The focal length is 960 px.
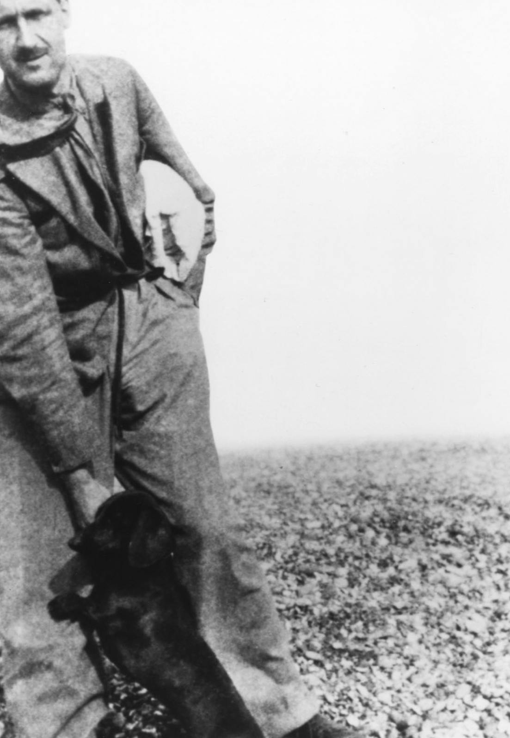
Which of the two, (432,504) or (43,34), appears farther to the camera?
(432,504)

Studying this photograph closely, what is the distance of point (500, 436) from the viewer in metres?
5.61

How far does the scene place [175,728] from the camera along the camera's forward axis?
132 inches

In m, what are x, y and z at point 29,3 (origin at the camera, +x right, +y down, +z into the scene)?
(-0.62, -1.00, 2.62)

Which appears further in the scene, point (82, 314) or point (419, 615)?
point (419, 615)

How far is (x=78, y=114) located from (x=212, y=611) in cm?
160

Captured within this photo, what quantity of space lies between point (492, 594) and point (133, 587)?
2.21 metres

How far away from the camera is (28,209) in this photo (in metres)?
2.74

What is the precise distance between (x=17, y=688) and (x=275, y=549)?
212 cm

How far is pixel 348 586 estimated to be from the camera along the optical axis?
4.47 m

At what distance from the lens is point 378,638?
402cm

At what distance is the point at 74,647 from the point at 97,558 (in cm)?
42

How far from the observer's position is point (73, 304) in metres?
2.91

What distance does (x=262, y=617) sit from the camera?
314 centimetres

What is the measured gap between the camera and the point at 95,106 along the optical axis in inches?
112

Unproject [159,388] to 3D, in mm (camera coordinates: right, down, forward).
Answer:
(-296, 61, 2987)

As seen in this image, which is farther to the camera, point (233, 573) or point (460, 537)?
point (460, 537)

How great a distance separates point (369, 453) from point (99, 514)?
3.37 metres

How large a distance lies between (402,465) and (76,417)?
11.5 feet

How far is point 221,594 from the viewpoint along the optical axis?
3.09m

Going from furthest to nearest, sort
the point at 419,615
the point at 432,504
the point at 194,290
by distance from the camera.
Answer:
the point at 432,504
the point at 419,615
the point at 194,290

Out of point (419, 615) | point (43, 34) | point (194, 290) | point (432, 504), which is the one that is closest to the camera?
point (43, 34)

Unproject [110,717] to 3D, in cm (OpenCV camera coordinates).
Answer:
(-52, 126, 348)
